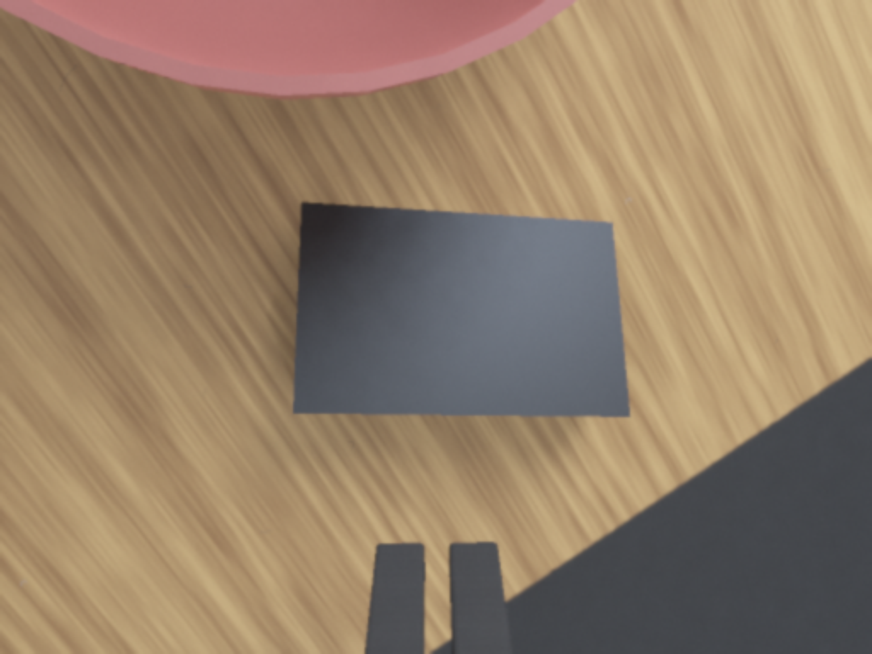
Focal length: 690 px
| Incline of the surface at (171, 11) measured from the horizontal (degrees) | 51° |
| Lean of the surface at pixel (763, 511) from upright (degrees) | 90° |
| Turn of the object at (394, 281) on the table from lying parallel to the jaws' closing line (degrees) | 4° |
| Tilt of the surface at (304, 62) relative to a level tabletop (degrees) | 62° |
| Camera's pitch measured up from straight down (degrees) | 14° |
